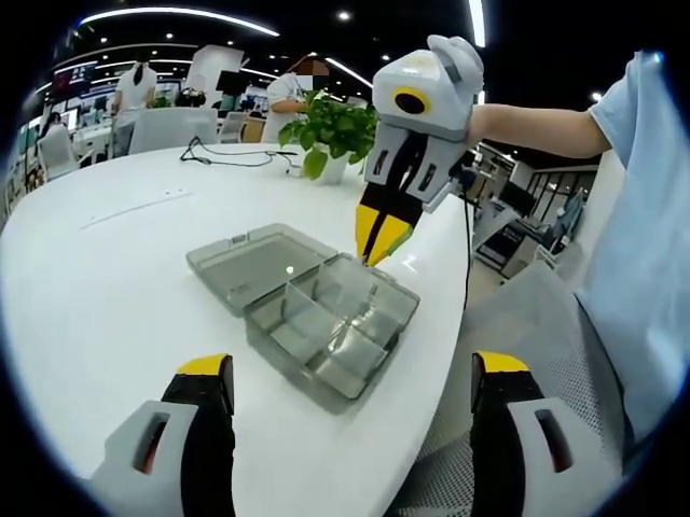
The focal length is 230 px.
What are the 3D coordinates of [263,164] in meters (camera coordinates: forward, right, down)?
(0.724, -0.311, -0.333)

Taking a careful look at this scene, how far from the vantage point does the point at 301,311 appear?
21.7cm

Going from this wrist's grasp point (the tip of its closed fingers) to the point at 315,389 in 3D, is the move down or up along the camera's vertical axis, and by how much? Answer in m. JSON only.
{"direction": "down", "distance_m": 0.058}

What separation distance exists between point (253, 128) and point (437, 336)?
4.375 m

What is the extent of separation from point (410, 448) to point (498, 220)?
145.2cm

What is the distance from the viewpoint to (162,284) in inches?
7.74

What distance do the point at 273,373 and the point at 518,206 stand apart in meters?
4.042

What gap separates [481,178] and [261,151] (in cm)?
516.6

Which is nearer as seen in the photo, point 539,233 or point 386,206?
point 386,206

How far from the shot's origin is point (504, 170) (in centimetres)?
437.1

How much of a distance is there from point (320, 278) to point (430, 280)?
0.224 m

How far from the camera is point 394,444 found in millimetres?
144

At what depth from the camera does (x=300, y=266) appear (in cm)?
27.2

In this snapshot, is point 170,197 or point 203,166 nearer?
point 170,197

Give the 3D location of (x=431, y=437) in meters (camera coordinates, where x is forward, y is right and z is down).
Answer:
(0.156, 0.077, 0.173)

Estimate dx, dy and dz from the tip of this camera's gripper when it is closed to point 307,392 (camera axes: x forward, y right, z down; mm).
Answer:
(54, -41, 58)

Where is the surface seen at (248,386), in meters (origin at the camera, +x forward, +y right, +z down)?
(0.154, -0.086, 0.108)

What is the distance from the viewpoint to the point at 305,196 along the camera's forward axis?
55.9 cm

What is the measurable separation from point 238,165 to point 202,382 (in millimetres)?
753

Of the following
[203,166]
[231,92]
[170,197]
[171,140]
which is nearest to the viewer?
[170,197]

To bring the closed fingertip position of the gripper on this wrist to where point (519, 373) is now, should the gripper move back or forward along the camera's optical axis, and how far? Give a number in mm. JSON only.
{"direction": "back", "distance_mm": 44}

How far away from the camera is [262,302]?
0.192 metres

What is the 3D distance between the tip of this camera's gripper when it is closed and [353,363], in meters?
0.105

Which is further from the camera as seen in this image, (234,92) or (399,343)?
(234,92)

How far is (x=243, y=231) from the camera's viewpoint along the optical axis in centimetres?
34.4

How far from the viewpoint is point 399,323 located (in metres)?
0.215

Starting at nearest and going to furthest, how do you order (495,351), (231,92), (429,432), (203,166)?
(429,432) < (495,351) < (203,166) < (231,92)
